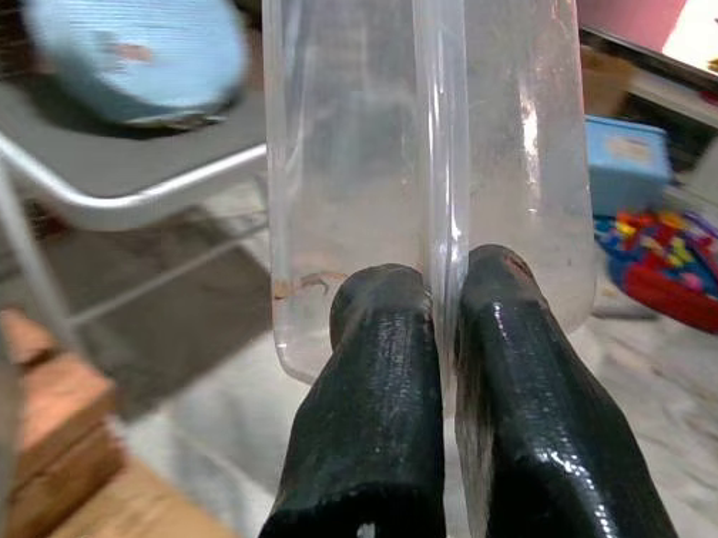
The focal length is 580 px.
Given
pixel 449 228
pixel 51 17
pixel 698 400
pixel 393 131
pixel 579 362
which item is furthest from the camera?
pixel 698 400

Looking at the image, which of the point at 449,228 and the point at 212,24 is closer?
the point at 449,228

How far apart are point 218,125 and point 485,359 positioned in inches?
32.20

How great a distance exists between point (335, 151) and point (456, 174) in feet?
0.148

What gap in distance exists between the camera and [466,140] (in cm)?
9.2

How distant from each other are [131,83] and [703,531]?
1.085m

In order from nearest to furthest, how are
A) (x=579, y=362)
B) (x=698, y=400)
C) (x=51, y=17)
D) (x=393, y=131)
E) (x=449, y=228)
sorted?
(x=579, y=362)
(x=449, y=228)
(x=393, y=131)
(x=51, y=17)
(x=698, y=400)

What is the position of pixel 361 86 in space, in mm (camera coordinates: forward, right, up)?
(125, 0, 40)

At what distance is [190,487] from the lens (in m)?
0.855

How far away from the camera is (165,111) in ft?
2.491

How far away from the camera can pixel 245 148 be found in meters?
0.799

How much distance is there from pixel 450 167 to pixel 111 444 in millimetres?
828

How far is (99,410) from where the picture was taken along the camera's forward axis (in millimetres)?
743

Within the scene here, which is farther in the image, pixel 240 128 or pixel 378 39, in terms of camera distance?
pixel 240 128

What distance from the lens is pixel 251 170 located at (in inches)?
31.48

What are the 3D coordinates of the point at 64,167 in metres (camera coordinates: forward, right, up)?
(0.702, -0.349, 0.122)

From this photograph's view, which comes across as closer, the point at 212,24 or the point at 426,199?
the point at 426,199

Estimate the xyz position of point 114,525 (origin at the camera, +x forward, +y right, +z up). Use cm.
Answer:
(80.2, -32.3, -34.0)

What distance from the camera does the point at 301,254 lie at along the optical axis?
0.440 feet

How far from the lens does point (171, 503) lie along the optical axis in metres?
0.830

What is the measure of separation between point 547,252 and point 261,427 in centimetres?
86.6

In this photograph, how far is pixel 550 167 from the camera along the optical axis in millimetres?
126

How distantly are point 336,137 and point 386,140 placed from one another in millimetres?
14
